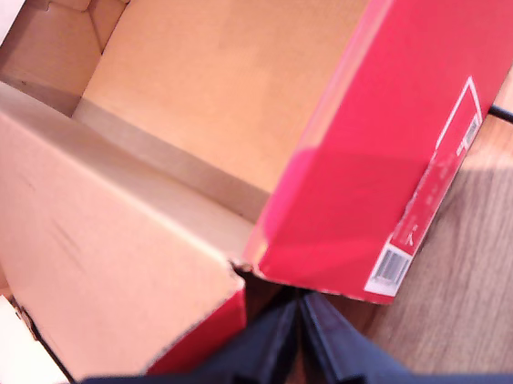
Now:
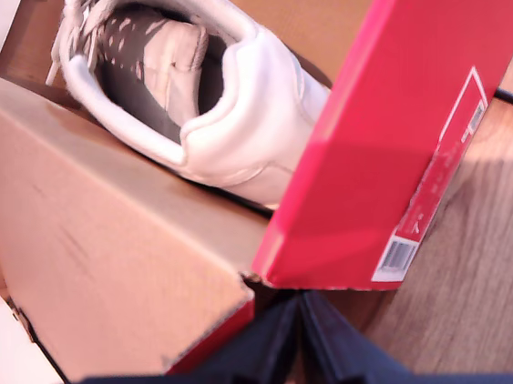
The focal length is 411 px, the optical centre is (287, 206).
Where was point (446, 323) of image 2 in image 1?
[439, 334]
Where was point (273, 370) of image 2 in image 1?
on the gripper
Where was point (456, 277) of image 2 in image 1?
[449, 289]
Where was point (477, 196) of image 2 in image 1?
[468, 208]
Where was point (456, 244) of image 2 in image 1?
[449, 256]
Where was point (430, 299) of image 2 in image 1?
[423, 311]
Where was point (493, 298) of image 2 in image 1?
[485, 309]
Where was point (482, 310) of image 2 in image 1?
[474, 322]
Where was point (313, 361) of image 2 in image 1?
on the gripper
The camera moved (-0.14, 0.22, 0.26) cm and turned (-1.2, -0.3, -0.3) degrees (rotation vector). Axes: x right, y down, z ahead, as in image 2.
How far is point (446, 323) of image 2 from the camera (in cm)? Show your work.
Same point in image 1: (439, 334)
Lens distortion: small
Corrected for the turn = (439, 334) rotated by (1.2, 0.3, 0.3) degrees = (440, 326)
Parallax in x = 440 - 446 = -6 px, too small to triangulate
Depth by eye: about 18.0 cm
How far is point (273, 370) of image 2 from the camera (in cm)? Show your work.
Same point in image 1: it moves with the camera, so can't triangulate
Depth by eye: about 8.6 cm
